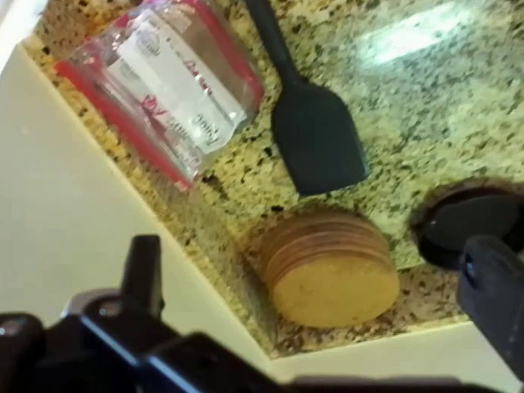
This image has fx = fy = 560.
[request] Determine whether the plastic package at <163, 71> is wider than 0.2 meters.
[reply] no
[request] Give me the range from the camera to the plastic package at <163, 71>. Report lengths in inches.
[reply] 21.0 inches
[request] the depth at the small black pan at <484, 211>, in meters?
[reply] 0.745 meters
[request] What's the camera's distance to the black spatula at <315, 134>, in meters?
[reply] 0.658 meters
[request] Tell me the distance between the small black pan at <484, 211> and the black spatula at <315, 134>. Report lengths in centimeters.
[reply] 27.3 centimeters
